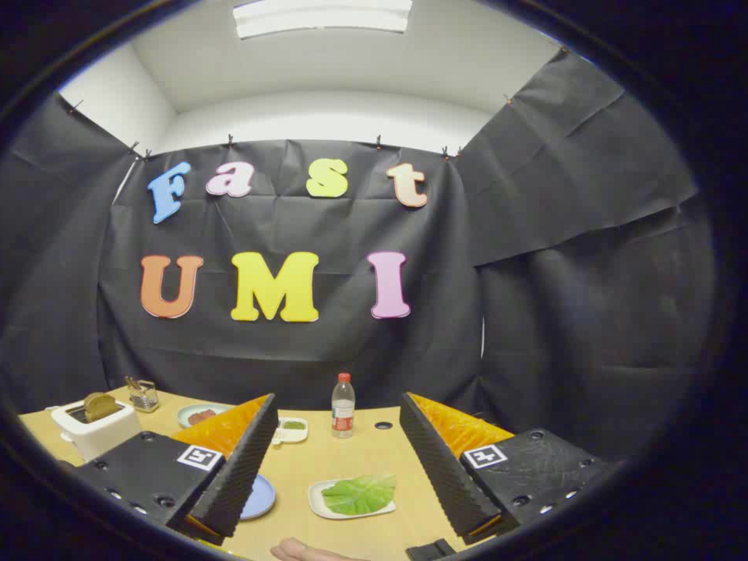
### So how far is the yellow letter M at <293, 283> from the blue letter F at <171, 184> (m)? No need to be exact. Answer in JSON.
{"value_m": 0.93}

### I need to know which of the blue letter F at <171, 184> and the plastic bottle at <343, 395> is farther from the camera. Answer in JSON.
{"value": "blue letter F"}

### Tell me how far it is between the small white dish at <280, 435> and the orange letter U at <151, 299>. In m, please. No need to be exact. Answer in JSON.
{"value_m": 0.85}

